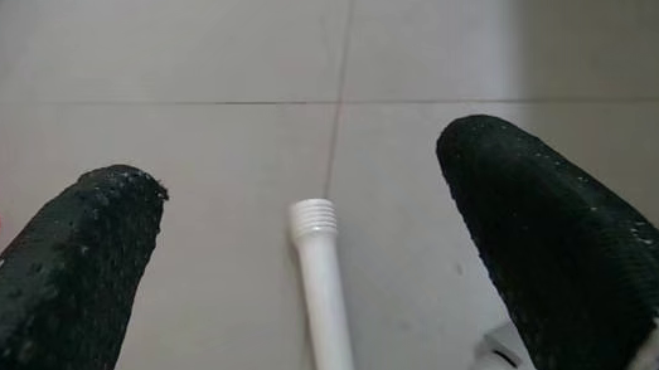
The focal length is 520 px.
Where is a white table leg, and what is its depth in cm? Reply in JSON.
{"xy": [324, 300], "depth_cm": 53.1}
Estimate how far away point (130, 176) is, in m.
0.091
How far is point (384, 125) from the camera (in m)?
0.647
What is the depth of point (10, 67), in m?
0.914
